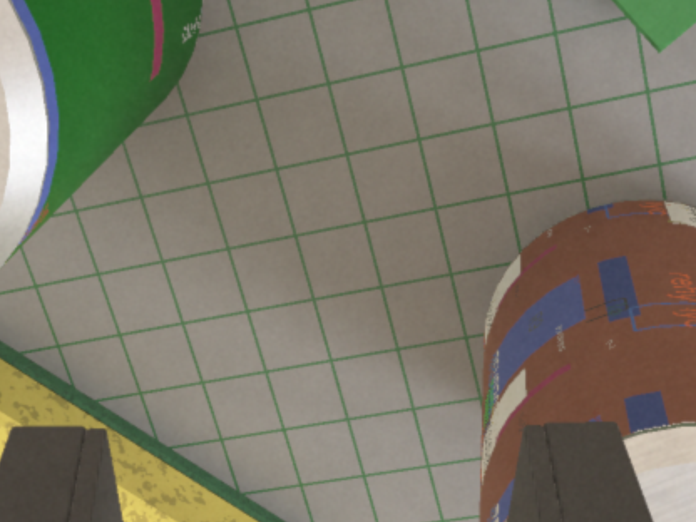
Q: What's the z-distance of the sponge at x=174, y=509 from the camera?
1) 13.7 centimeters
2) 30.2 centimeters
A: 2
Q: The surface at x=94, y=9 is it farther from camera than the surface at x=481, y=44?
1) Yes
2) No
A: 2
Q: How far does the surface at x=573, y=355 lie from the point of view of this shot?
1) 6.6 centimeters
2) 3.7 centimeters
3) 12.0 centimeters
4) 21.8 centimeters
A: 4
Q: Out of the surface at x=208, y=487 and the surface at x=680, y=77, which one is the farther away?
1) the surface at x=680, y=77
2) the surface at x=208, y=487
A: 2
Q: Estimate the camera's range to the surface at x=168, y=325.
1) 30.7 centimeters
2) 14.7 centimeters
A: 1
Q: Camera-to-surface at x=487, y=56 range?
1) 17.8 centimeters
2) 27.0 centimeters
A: 2
